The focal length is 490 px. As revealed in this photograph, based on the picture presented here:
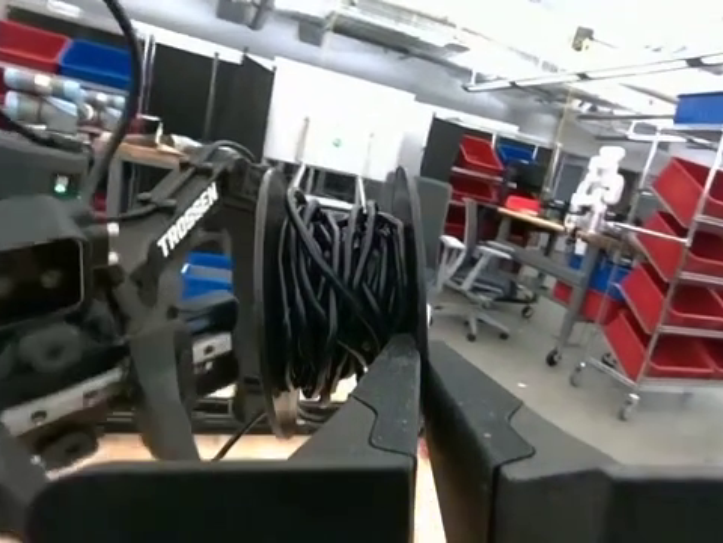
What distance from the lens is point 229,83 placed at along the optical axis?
4252 mm

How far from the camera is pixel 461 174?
472.9 cm

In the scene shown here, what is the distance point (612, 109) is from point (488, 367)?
12.294 ft

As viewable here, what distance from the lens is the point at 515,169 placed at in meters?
4.835

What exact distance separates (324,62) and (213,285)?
3.994 m

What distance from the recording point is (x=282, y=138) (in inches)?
191.25

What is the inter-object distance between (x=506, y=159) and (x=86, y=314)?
528.2 cm

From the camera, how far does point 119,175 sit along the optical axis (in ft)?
7.492

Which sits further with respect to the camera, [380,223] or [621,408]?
[621,408]

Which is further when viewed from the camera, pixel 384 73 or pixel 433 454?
pixel 384 73

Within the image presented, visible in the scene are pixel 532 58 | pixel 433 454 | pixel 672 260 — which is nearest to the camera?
pixel 433 454

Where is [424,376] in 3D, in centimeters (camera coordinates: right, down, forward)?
(1.1, 1.9, 8.9)

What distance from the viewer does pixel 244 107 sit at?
168.69 inches

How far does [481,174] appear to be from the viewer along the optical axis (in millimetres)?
4718

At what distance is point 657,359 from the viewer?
2.869 m

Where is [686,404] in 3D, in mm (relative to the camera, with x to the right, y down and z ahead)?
(2231, 916, 3265)

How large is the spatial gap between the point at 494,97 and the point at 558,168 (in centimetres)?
121.5
